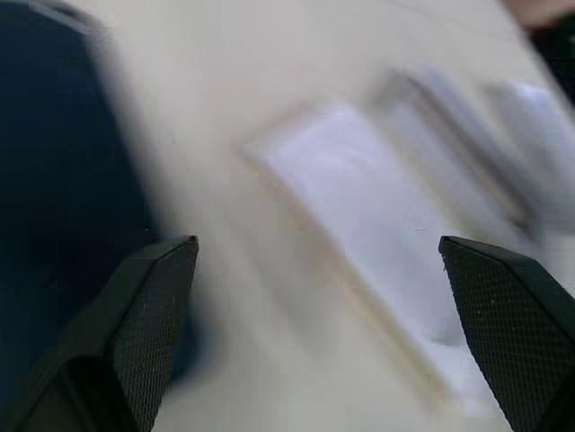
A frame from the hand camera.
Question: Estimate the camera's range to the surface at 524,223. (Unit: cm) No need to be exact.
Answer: It's 29 centimeters away.

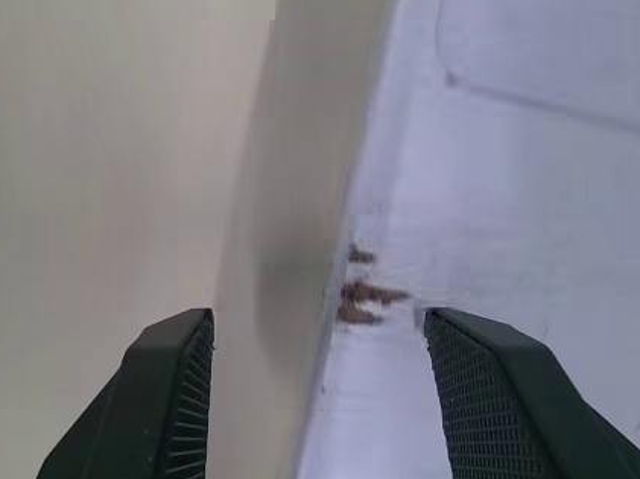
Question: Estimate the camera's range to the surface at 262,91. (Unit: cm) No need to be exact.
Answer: It's 12 centimeters away.

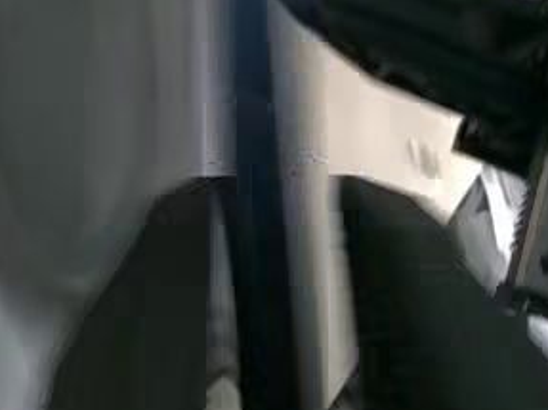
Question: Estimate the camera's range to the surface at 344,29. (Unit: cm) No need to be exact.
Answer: It's 17 centimeters away.

